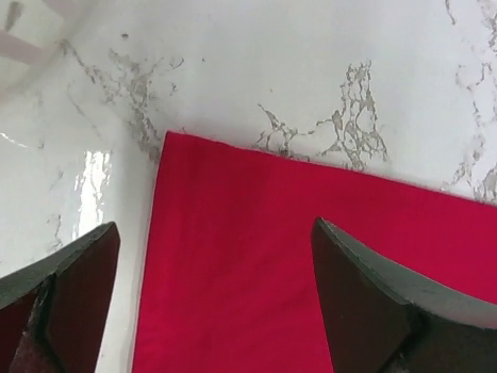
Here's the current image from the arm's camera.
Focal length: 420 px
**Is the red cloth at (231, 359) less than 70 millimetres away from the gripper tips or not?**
no

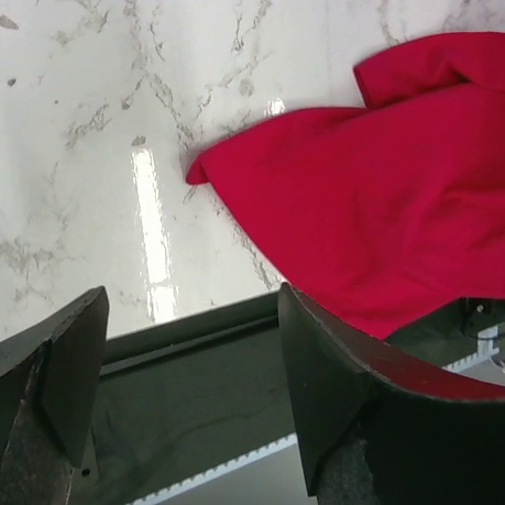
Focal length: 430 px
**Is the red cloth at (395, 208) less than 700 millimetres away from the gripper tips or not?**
yes

